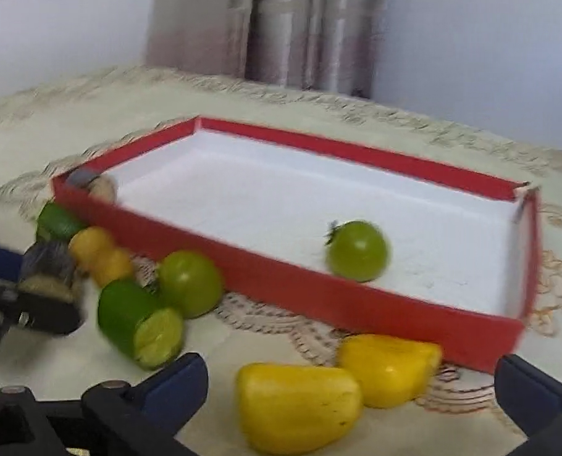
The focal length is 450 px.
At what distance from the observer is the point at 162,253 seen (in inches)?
10.52

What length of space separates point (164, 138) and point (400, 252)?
0.24 m

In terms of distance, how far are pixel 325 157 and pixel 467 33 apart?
100.2cm

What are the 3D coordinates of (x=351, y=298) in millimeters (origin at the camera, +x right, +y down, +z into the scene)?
(33, 34, 216)

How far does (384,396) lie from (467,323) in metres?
0.05

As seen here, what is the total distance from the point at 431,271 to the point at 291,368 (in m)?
0.14

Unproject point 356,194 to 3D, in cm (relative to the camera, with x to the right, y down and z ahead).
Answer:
(6.1, -2.8, 37.2)

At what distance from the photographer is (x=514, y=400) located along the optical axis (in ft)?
0.34

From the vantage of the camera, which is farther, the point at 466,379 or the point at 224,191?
the point at 224,191

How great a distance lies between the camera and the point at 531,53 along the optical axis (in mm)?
1022

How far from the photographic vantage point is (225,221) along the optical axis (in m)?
0.33

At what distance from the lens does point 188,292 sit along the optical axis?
0.23 m

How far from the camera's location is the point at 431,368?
0.615ft

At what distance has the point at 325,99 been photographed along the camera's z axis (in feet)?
2.18

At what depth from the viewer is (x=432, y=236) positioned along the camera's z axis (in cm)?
31.9

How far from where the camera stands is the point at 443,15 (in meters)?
1.17

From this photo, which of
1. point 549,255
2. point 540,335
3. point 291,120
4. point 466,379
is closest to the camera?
point 466,379

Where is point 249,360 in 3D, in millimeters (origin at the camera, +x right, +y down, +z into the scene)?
(-16, 63, 213)

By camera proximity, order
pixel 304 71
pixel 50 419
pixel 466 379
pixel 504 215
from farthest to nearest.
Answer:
pixel 304 71
pixel 504 215
pixel 466 379
pixel 50 419

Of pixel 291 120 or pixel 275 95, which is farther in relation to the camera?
pixel 275 95

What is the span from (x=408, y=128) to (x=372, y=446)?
472 millimetres

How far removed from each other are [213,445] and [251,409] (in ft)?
0.08

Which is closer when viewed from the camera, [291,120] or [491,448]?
[491,448]
